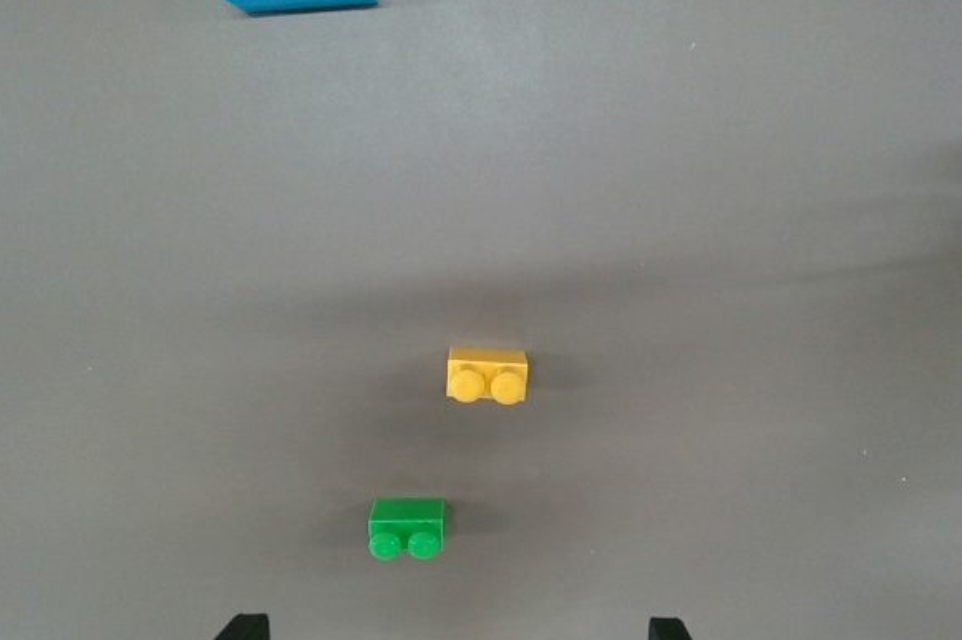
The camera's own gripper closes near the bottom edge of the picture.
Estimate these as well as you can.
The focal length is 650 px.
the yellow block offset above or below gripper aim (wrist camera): 0.045m up
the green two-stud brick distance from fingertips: 0.392m
